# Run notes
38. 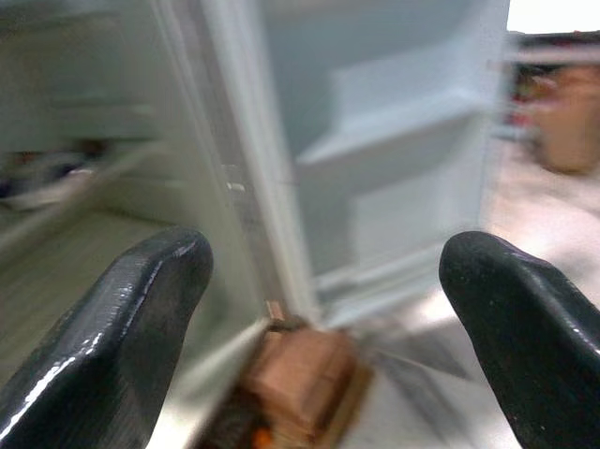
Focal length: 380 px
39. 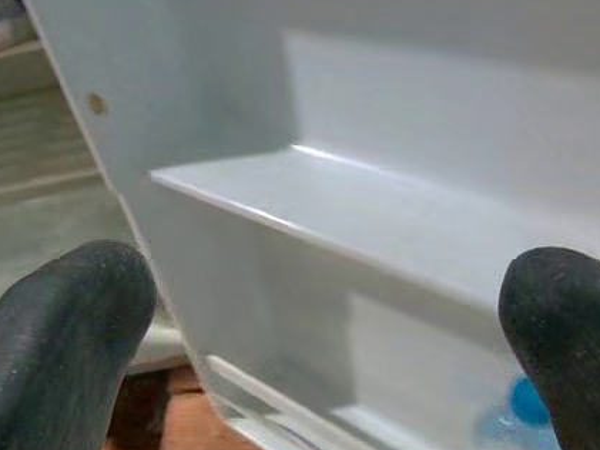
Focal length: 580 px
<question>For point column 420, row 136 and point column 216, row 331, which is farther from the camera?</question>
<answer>point column 216, row 331</answer>
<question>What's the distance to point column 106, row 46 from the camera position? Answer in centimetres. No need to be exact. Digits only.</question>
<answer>36</answer>
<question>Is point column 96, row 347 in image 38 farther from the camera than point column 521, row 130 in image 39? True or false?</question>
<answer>False.</answer>
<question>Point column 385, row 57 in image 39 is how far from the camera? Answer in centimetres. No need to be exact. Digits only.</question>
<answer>31</answer>
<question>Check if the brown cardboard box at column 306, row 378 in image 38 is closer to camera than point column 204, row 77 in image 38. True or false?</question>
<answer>False.</answer>
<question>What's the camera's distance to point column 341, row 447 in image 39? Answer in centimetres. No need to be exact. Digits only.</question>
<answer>54</answer>
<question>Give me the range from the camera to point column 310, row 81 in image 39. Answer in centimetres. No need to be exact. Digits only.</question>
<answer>36</answer>
